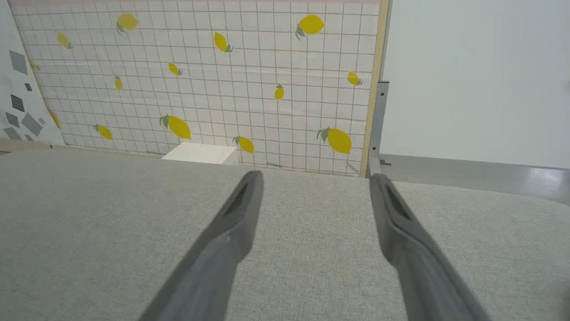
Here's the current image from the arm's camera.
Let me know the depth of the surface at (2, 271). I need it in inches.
11.2

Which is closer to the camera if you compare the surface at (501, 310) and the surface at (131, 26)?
surface at (501, 310)

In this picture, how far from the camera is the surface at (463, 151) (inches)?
39.4

